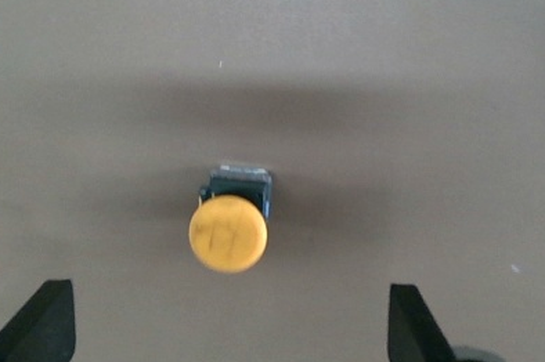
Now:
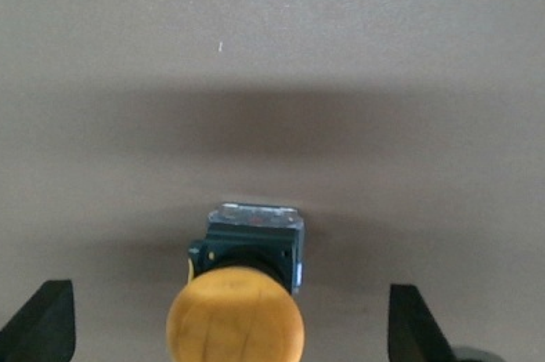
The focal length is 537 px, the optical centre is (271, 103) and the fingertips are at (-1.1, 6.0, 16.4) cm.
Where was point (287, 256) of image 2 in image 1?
[259, 196]
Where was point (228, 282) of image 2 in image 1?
[224, 203]
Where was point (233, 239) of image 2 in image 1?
[226, 185]
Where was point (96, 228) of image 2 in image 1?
[133, 181]
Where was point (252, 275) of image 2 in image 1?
[238, 200]
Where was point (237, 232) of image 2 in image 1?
[229, 182]
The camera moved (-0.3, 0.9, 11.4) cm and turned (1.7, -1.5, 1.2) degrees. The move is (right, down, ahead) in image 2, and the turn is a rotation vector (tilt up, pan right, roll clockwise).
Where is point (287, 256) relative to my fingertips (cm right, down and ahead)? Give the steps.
In image 1: (259, 196)
Lens distortion: small
Corrected for the turn = (259, 196) rotated by (-1.7, 1.5, -1.2) degrees = (275, 213)
Shift in y = 213 - 256 = -43 px
Pixels from centre = 213 - 103 = 110 px
Depth = (focal length · move down - pixels from centre · move ahead) / shift = (537 · 0.9 - 110 · 11.4) / (-43) = (483.3 - 1254) / (-43) = -770.7 / (-43) = 17.9 cm
Right of the camera = (x - centre x) · depth / focal length = (287 - 271) · 17.9 / 537 = 0.5 cm
Down from the camera = (y - centre y) · depth / focal length = (256 - 103) · 17.9 / 537 = 5.1 cm
Offset = (right, down, depth) - fingertips = (0.5, 5.1, 17.9) - (-1.1, 6.0, 16.4) = (1.6, -0.9, 1.5) cm
Between the fingers? maybe
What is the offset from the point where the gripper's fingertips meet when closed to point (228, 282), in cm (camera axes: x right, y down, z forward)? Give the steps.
In image 1: (224, 203)
Lens distortion: small
Corrected for the turn = (224, 203) rotated by (-1.7, 1.5, -1.2) degrees = (240, 220)
Shift in y = 220 - 282 = -62 px
Pixels from centre = 220 - 103 = 117 px
Depth = (focal length · move down - pixels from centre · move ahead) / shift = (537 · 0.9 - 117 · 11.4) / (-62) = (483.3 - 1333.8) / (-62) = -850.5 / (-62) = 13.7 cm
Right of the camera = (x - centre x) · depth / focal length = (228 - 271) · 13.7 / 537 = -1.1 cm
Down from the camera = (y - centre y) · depth / focal length = (282 - 103) · 13.7 / 537 = 4.6 cm
Offset = (right, down, depth) - fingertips = (-1.1, 4.6, 13.7) - (-1.1, 6.0, 16.4) = (0.0, -1.4, -2.7) cm
Between the fingers? maybe
